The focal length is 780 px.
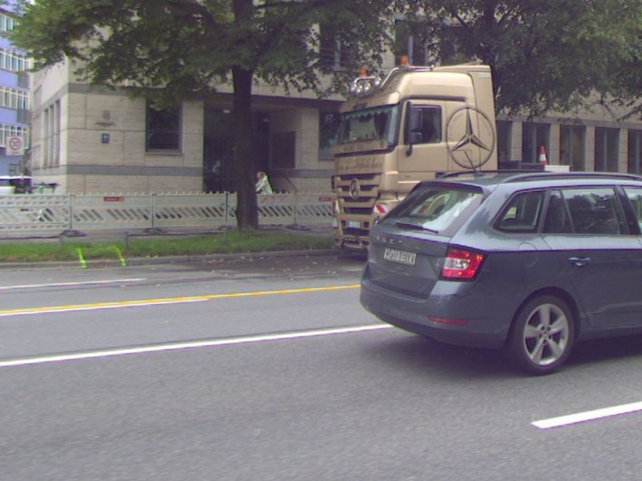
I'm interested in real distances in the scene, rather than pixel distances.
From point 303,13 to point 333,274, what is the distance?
1203cm

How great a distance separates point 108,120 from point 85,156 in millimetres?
1255

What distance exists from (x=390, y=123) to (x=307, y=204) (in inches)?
339

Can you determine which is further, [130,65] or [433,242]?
[130,65]

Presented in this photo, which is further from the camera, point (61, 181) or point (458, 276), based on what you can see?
point (61, 181)

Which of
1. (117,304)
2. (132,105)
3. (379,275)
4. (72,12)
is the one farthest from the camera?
(132,105)

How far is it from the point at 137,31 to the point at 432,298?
15.3m

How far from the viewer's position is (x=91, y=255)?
15176 millimetres

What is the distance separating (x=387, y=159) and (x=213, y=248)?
165 inches

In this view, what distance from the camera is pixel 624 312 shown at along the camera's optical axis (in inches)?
237

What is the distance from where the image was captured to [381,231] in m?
5.16

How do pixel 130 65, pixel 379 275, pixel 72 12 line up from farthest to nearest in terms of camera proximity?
pixel 130 65 > pixel 72 12 > pixel 379 275

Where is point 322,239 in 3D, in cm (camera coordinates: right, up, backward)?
(2, 1, -509)

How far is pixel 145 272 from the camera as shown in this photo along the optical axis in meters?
12.8

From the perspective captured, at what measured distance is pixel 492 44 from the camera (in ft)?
67.9

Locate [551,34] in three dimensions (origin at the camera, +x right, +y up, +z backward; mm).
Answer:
(5649, 4859, -18292)

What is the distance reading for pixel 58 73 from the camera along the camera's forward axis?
24868 mm

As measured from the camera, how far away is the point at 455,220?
6454mm

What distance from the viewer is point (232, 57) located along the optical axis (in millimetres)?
16754

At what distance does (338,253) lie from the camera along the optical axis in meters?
5.02

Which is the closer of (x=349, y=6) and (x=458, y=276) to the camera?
(x=458, y=276)

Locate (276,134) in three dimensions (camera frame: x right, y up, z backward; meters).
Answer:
(-1.64, 3.82, -29.46)

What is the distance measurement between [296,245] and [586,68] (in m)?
16.0
